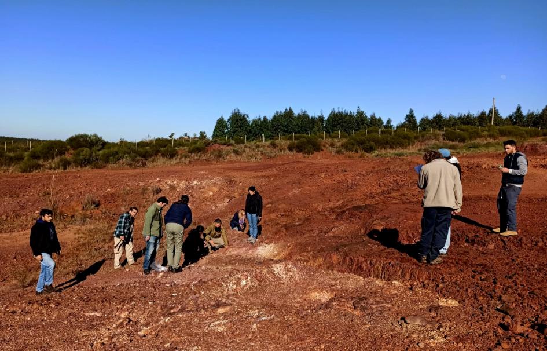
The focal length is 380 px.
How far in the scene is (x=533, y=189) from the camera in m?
10.9

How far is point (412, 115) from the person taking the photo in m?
51.6

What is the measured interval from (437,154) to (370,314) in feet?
8.67

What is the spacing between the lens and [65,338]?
4.94 meters

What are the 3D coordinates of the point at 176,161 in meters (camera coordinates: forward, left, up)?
(25.11, 6.38, 0.90)

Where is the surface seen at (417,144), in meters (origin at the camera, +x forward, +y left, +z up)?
(30.86, -11.64, 2.51)

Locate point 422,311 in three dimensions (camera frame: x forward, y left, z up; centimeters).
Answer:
(464, -182, -166)

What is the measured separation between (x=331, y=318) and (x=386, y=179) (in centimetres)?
1003

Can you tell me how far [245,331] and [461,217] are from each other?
556 centimetres

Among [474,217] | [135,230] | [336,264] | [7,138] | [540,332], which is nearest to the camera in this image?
[540,332]

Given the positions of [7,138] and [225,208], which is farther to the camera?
[7,138]

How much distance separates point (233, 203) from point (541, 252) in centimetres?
1016

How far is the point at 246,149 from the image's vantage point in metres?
30.5

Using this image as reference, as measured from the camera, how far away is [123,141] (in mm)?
36938

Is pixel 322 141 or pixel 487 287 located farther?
pixel 322 141

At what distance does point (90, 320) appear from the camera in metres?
5.52

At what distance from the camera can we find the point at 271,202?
13344mm

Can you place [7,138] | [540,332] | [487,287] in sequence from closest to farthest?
[540,332] → [487,287] → [7,138]

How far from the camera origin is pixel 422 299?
195 inches

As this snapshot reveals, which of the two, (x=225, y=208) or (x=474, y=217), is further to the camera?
(x=225, y=208)

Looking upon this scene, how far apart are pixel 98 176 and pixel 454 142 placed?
90.3 ft

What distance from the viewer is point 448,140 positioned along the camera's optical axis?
3356 centimetres

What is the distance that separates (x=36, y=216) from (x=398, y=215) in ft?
43.7
